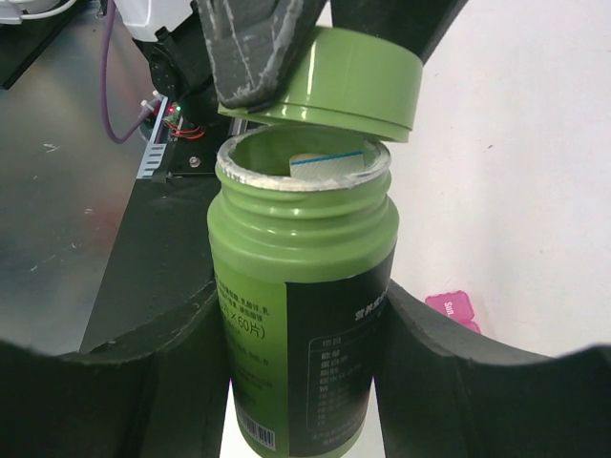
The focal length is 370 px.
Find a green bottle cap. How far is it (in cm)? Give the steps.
Position in the image: (355, 81)
Opposite edges: (315, 124), (329, 28)
Size in pixels = √((329 - 315)² + (124 - 28)²) = 97 px
True size ≈ 1.8 cm
Distance = focal length · true size / size in pixels = 370 · 1.8 / 97 = 6.9 cm
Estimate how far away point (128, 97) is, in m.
0.55
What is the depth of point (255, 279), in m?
0.09
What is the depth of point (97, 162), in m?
0.50
